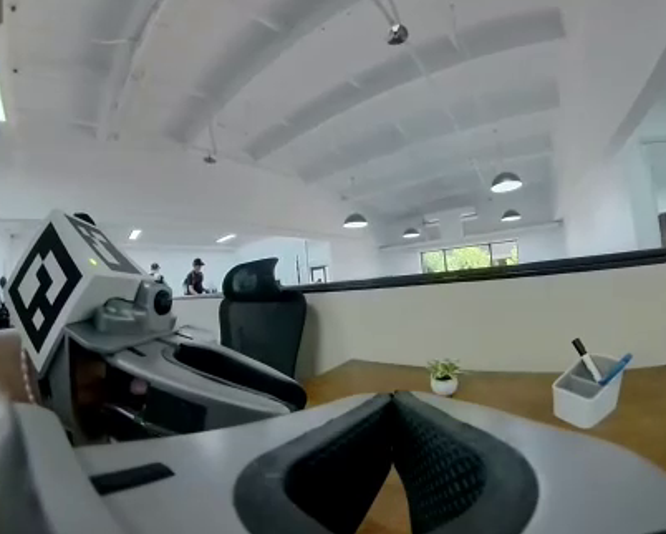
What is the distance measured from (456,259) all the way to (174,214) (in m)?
5.870

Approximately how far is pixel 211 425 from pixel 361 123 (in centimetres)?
450.0

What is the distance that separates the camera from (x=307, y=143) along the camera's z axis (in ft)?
14.530

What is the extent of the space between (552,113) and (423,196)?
11.060ft

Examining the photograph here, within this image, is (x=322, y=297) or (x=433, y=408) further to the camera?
(x=322, y=297)

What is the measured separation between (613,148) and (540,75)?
63.62 inches

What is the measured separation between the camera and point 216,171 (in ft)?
15.618

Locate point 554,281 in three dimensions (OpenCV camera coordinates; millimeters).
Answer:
(559, 38, 479)

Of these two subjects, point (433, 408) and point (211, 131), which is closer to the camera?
point (433, 408)

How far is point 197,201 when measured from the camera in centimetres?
472.6

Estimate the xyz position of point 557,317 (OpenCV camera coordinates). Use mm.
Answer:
(560, 134, 464)

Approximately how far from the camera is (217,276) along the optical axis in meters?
5.560

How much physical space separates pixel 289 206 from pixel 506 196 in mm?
5050

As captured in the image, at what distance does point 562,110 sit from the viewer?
2401 millimetres

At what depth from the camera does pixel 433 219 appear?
559.9 cm

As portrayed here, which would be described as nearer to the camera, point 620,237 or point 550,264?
point 550,264

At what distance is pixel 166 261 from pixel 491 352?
6.039 meters

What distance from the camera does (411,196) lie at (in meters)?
5.756

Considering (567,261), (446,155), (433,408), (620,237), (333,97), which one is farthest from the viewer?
(446,155)

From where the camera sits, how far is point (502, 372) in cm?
53.8

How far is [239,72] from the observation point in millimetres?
2676

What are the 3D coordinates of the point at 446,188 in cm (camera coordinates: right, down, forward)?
(260.8, -189.5, 530.8)

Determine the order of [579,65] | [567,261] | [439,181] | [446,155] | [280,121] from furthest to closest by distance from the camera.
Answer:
[439,181]
[446,155]
[280,121]
[579,65]
[567,261]
